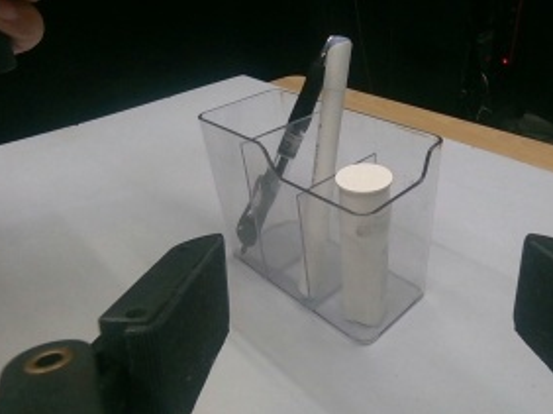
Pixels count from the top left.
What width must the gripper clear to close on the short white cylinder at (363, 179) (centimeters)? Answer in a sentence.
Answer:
A grasp on the short white cylinder at (363, 179) requires a jaw opening of about 2.1 cm.
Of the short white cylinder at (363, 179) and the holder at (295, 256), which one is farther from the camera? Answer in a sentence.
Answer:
Looking at the holder at (295, 256) and the short white cylinder at (363, 179), the one further back is the holder.
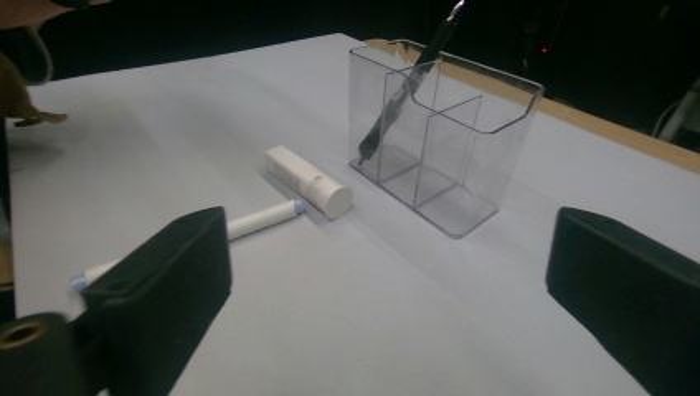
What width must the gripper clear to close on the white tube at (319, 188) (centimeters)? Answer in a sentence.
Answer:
A grasp on the white tube at (319, 188) requires a jaw opening of about 2.2 cm.
